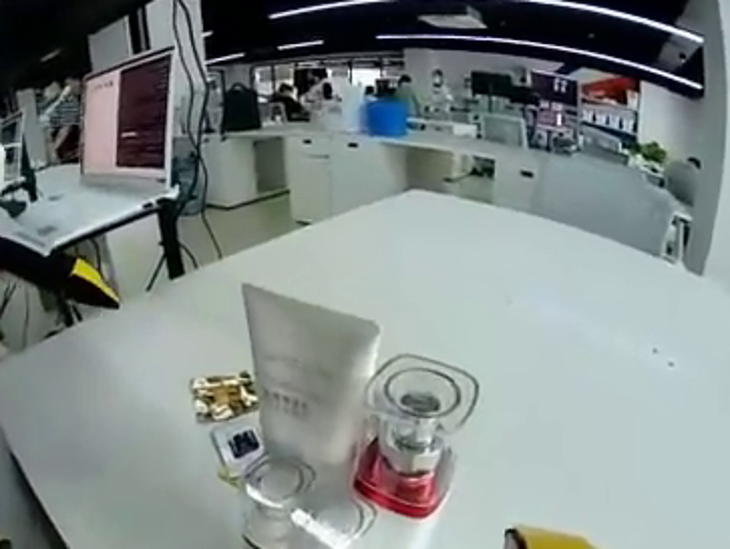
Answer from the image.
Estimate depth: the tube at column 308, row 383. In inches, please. 6.2 in.
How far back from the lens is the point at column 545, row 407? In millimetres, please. 381 mm.
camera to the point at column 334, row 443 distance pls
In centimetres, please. 15.8 cm.
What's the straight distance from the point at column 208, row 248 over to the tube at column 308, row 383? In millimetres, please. 2798 mm.
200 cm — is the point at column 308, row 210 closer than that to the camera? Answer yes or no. No.
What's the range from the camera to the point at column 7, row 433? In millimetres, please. 280 mm.
